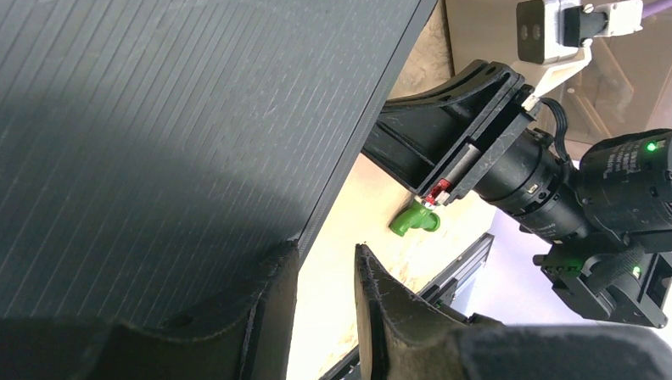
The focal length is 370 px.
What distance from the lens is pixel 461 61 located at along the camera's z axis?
0.386 meters

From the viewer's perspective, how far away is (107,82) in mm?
80

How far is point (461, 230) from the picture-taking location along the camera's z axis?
26.39 inches

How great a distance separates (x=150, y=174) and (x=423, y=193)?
184 mm

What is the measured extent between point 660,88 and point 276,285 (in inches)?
13.77

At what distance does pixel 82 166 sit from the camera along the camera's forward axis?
0.272ft

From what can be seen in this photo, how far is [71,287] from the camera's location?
91mm

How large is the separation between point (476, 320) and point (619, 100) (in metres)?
0.448

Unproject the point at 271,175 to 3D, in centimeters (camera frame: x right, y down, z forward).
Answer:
(-2.2, -0.5, 12.8)

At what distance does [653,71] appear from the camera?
27.6 centimetres

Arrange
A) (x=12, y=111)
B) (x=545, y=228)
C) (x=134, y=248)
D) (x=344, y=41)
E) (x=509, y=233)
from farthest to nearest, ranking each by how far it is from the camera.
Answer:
1. (x=509, y=233)
2. (x=545, y=228)
3. (x=344, y=41)
4. (x=134, y=248)
5. (x=12, y=111)

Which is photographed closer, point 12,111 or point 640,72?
point 12,111

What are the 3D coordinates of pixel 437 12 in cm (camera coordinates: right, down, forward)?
(9.8, -17.2, 34.8)

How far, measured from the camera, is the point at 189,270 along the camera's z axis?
4.55 inches

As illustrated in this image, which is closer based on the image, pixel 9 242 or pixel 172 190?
pixel 9 242

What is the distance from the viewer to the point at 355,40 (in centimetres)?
13.3

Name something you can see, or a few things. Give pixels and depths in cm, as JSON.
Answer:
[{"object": "ribbed lid", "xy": [148, 110], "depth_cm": 8.9}]

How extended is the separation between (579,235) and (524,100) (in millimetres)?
121
